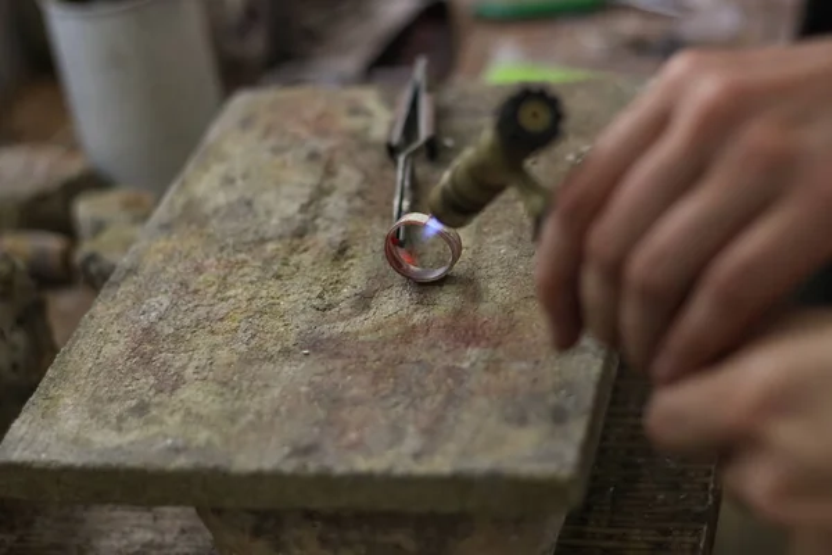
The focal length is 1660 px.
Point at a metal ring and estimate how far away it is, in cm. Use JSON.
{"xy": [412, 268], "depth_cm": 48.0}
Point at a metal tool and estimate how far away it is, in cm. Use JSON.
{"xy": [411, 139], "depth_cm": 56.1}
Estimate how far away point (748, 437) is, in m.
0.39
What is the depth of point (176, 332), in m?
0.48
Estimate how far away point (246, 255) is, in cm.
50.8
